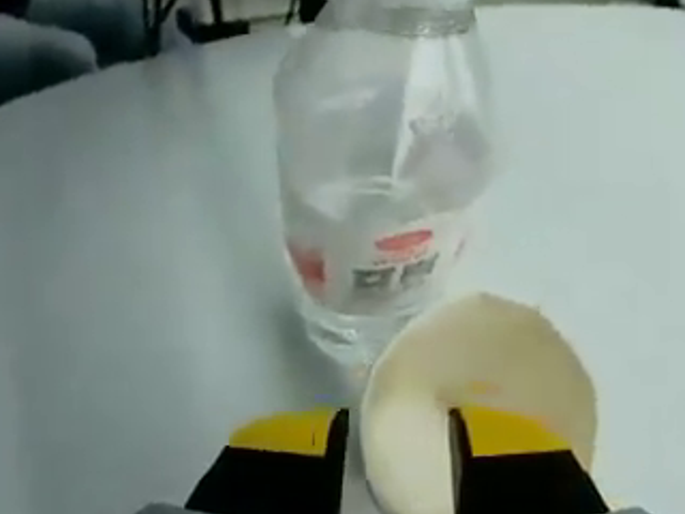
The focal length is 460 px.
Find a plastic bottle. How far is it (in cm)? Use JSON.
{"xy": [382, 91], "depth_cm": 8.8}
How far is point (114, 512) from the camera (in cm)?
13.0
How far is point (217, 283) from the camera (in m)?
0.209
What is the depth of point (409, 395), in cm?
11.2
